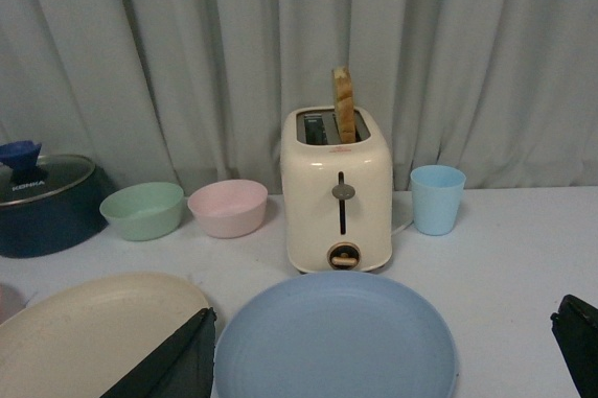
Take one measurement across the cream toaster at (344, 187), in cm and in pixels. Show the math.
Real size ≈ 12.5 cm
Opposite edges: (283, 190), (391, 186)
Size in pixels = sqrt((391 - 283)^2 + (190 - 186)^2) = 108 px
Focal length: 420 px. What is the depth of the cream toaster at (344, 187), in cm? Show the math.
Depth = focal length * real size / size in pixels = 420 * 12.5 / 108 = 48.6 cm
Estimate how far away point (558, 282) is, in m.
0.51
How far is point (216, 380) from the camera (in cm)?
36.9
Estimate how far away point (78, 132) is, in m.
0.64
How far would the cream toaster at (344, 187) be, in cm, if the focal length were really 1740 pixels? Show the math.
Depth = focal length * real size / size in pixels = 1740 * 12.5 / 108 = 201.4 cm
